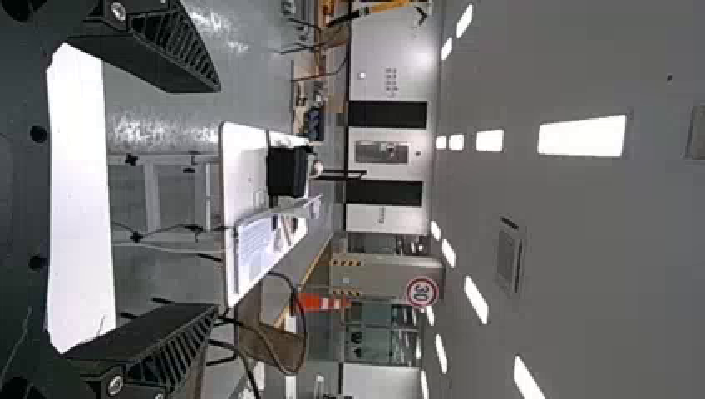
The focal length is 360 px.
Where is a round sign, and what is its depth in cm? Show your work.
Pixel: (421, 288)
Opposite edges: (406, 292), (438, 292)
Size in the image = 438 - 406 = 32 px
True size ≈ 46.0 cm
Distance = focal length * true size / size in the image = 360 * 46.0 / 32 = 517.5 cm
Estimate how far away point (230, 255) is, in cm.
114.1
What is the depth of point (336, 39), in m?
4.26
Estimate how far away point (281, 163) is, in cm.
148.3
